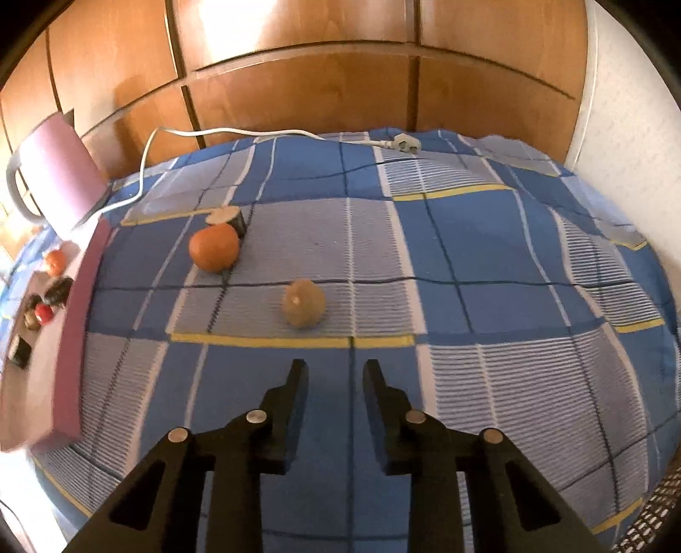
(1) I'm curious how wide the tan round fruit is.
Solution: 2.6cm
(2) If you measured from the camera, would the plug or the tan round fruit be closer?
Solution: The tan round fruit
